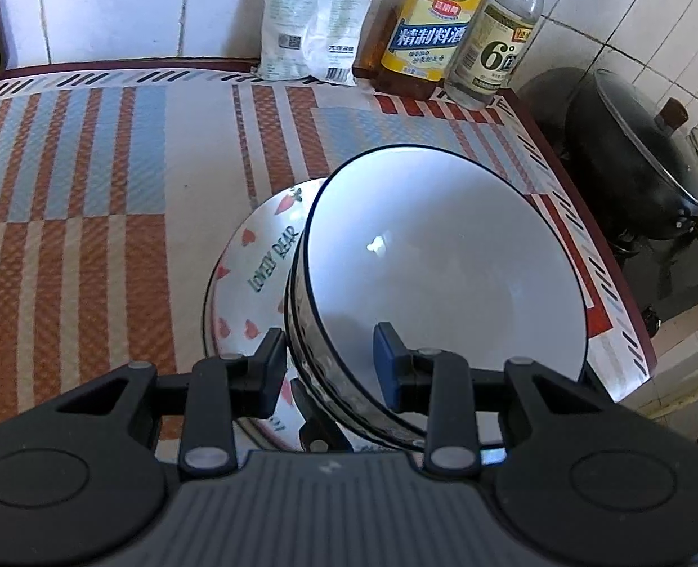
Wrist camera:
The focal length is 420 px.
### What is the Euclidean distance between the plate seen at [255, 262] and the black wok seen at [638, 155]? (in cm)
44.6 cm

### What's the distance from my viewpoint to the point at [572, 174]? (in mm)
493 mm

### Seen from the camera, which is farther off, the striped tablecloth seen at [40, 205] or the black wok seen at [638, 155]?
The black wok

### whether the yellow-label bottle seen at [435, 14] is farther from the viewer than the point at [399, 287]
Yes

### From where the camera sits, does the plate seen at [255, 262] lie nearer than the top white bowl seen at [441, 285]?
No

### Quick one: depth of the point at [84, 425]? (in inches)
2.5 in

